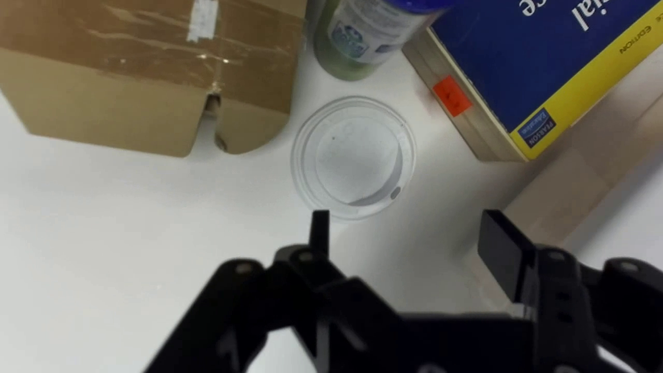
| larger camera distance the lid or the box | the lid |
| the lid est. width | 9.5 centimetres |
| farther from lens, the book or the bottle | the book |
